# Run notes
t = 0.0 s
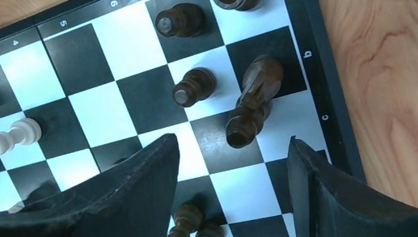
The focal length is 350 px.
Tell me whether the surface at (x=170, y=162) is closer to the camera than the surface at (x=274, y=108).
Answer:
yes
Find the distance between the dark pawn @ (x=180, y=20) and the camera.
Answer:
The dark pawn @ (x=180, y=20) lies at roughly 14.4 centimetres from the camera.
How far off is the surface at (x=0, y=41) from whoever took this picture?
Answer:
Measured from the camera, the surface at (x=0, y=41) is 20.1 centimetres away.
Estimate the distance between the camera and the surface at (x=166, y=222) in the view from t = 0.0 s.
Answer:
The distance from the camera to the surface at (x=166, y=222) in the view from t = 0.0 s is 12.4 centimetres.
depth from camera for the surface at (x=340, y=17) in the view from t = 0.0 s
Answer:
The photo places the surface at (x=340, y=17) in the view from t = 0.0 s at a depth of 16.0 centimetres.
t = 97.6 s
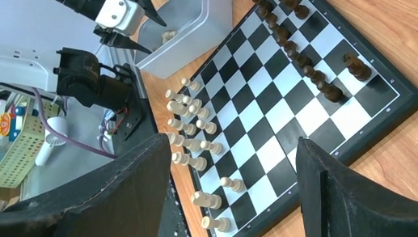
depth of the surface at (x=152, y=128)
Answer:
Along the camera's viewing axis, the surface at (x=152, y=128) is 63.5 centimetres out.
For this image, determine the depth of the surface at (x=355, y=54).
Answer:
Along the camera's viewing axis, the surface at (x=355, y=54) is 34.1 centimetres out.
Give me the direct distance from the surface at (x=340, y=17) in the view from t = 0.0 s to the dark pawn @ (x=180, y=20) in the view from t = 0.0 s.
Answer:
The surface at (x=340, y=17) in the view from t = 0.0 s and the dark pawn @ (x=180, y=20) in the view from t = 0.0 s are 7.8 centimetres apart.
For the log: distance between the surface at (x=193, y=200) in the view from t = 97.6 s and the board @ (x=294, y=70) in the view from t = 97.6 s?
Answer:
The distance from the surface at (x=193, y=200) in the view from t = 97.6 s to the board @ (x=294, y=70) in the view from t = 97.6 s is 19.0 centimetres.
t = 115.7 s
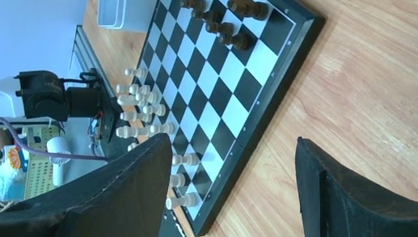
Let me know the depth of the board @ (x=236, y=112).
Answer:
Relative to the camera, the board @ (x=236, y=112) sits at a depth of 34.6 centimetres.
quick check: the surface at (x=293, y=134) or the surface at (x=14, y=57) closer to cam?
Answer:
Depth-wise, of the surface at (x=293, y=134) and the surface at (x=14, y=57), the nearer is the surface at (x=293, y=134).
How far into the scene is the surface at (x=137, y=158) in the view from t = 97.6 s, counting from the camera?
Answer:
The distance between the lens and the surface at (x=137, y=158) in the view from t = 97.6 s is 11.8 centimetres.
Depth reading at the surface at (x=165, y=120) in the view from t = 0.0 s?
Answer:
The surface at (x=165, y=120) in the view from t = 0.0 s is at a depth of 18.7 centimetres.
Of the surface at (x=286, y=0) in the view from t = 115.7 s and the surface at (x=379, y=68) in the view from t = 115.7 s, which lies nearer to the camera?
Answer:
Of the surface at (x=286, y=0) in the view from t = 115.7 s and the surface at (x=379, y=68) in the view from t = 115.7 s, the camera is closer to the surface at (x=379, y=68) in the view from t = 115.7 s.
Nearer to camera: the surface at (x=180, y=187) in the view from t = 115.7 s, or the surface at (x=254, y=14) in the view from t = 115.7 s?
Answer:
Looking at the surface at (x=180, y=187) in the view from t = 115.7 s and the surface at (x=254, y=14) in the view from t = 115.7 s, what sits nearer the lens is the surface at (x=254, y=14) in the view from t = 115.7 s.
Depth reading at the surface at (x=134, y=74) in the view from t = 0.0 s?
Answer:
Measured from the camera, the surface at (x=134, y=74) in the view from t = 0.0 s is 18.3 centimetres away.
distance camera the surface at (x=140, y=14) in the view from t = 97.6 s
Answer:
The surface at (x=140, y=14) in the view from t = 97.6 s is at a depth of 47.2 centimetres.
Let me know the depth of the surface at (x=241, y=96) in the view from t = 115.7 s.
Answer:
The surface at (x=241, y=96) in the view from t = 115.7 s is at a depth of 33.9 centimetres.
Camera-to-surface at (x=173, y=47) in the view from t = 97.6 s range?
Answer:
The surface at (x=173, y=47) in the view from t = 97.6 s is at a depth of 56.7 centimetres.
